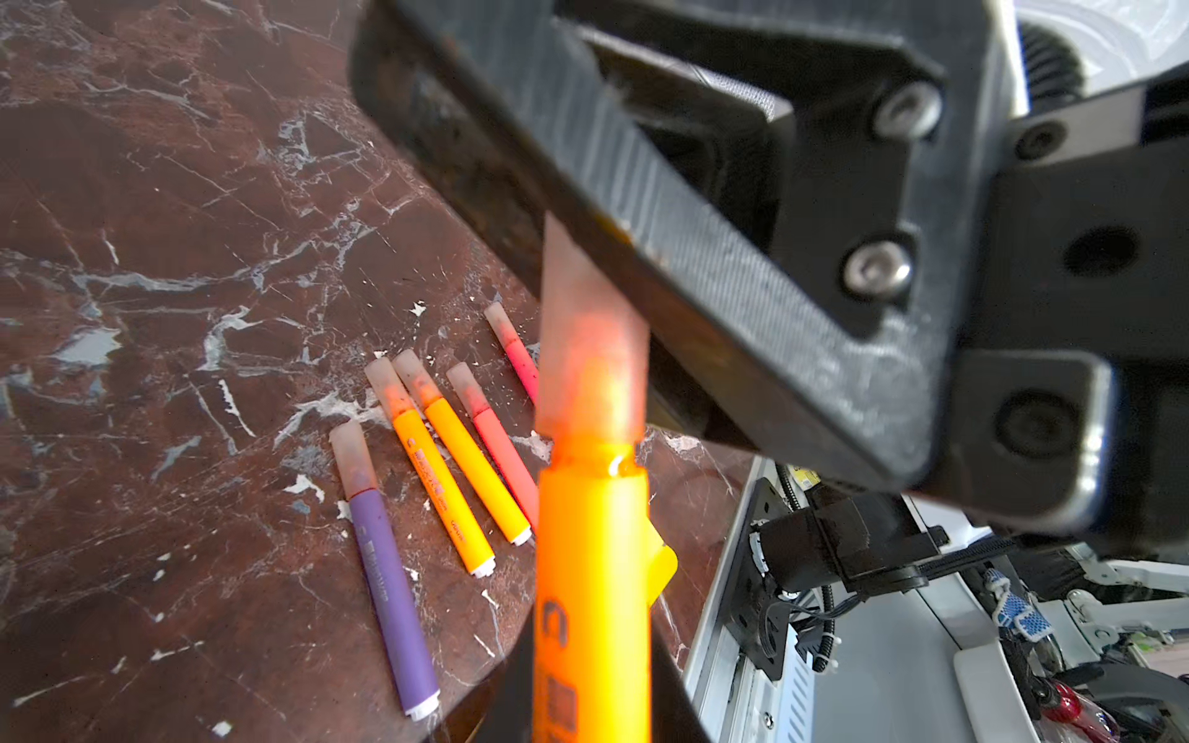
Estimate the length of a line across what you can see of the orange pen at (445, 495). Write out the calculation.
Real size ≈ 13.4 cm
Opposite edges: (375, 360), (487, 575)
Size in pixels = √((487 − 375)² + (575 − 360)²) = 242 px
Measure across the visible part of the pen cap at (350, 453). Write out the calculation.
Real size ≈ 3.6 cm
Opposite edges: (342, 424), (362, 491)
Size in pixels = √((362 − 342)² + (491 − 424)²) = 70 px
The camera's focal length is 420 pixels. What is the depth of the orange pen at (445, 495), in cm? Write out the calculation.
Distance from the camera = focal length × real size ÷ size in pixels = 420 × 13.4 ÷ 242 = 23.3 cm
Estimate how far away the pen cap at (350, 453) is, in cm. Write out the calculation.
Distance from the camera = focal length × real size ÷ size in pixels = 420 × 3.6 ÷ 70 = 21.6 cm
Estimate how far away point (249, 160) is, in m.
0.28
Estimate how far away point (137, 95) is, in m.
0.25
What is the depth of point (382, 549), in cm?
20.3
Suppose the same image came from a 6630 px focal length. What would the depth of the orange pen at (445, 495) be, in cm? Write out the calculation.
Distance from the camera = focal length × real size ÷ size in pixels = 6630 × 13.4 ÷ 242 = 367.1 cm
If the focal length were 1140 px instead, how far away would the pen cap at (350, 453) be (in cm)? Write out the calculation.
Distance from the camera = focal length × real size ÷ size in pixels = 1140 × 3.6 ÷ 70 = 58.6 cm
